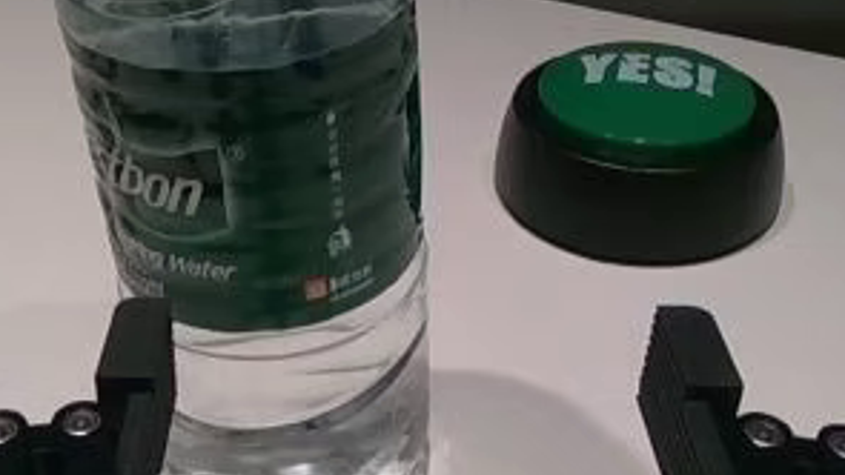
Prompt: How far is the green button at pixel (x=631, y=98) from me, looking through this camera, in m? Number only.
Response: 0.331

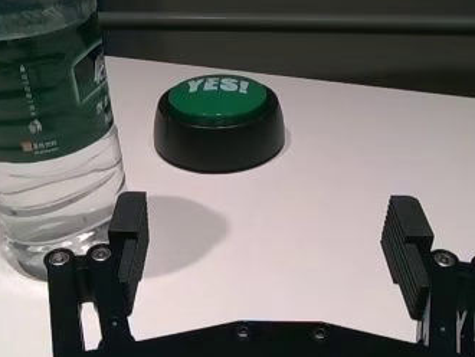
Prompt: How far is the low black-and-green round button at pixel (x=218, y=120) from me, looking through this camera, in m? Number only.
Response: 0.343

